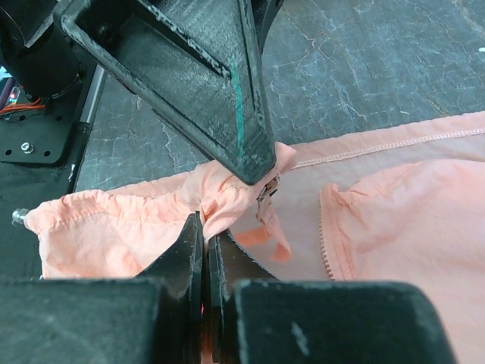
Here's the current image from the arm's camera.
the fabric at 400,202 camera range: 9.0in
the fabric at 400,202 side-to-side offset: right: 5.3in
